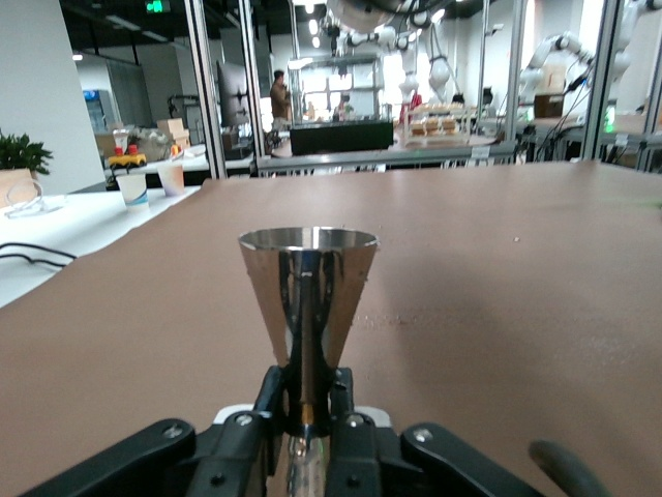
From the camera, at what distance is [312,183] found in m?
1.14

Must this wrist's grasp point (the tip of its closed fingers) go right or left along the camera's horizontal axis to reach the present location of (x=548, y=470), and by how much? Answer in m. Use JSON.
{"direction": "right", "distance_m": 0.128}

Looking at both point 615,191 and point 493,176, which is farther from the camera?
point 493,176

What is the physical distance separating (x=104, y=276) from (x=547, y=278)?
578mm

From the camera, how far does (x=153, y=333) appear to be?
40.0 cm

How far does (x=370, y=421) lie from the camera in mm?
120

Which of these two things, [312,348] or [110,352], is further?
[110,352]

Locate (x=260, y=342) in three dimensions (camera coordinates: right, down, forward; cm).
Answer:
(-6.9, 8.3, 37.3)

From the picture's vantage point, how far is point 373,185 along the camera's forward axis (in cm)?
105.4

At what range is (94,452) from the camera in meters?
0.26

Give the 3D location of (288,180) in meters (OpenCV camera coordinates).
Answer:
(-0.140, -0.220, 1.221)

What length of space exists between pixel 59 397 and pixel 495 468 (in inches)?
13.49

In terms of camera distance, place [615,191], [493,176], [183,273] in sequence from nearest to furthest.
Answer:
[183,273] < [615,191] < [493,176]

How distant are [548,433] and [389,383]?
0.360ft

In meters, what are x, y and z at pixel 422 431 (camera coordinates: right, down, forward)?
(0.025, 0.050, 0.111)

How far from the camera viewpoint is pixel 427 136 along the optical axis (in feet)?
6.80

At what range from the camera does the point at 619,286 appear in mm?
436

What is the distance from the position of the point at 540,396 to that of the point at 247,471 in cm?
26.2

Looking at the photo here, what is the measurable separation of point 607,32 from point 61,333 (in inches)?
57.08

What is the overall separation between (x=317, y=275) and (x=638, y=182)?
3.525ft

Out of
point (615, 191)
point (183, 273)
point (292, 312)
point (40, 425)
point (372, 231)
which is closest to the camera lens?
point (292, 312)

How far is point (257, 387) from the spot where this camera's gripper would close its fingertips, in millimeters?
161

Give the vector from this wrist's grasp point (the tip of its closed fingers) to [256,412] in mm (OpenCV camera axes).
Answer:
(-14, -13, -42)

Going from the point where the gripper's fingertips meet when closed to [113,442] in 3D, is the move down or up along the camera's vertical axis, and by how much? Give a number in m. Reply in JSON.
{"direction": "down", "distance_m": 0.065}

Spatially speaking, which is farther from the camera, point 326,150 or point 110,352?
point 326,150

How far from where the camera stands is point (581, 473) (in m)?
0.22

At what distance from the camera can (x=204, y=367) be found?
343 millimetres
